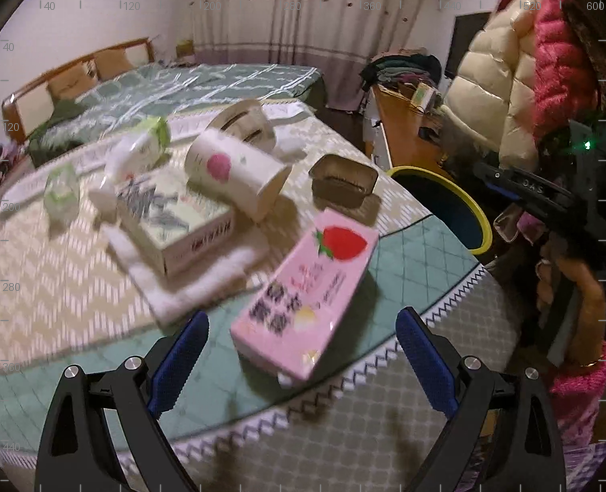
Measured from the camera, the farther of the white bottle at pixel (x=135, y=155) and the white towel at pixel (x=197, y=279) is the white bottle.
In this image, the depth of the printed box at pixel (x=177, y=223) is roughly 16.8 centimetres.
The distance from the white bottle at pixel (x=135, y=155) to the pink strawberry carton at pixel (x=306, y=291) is 25.1 centimetres.
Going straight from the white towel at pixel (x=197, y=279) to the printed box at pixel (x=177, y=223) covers 4.5 centimetres.
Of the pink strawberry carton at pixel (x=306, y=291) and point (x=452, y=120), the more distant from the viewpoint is point (x=452, y=120).
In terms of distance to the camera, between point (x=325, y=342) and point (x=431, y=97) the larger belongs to point (x=431, y=97).
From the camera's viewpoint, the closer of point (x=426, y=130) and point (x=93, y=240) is point (x=93, y=240).
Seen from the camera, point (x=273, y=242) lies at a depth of 21.9 centimetres.
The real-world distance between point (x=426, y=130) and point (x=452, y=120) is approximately 53.1 centimetres.
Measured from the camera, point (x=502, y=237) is 44.0 centimetres away.
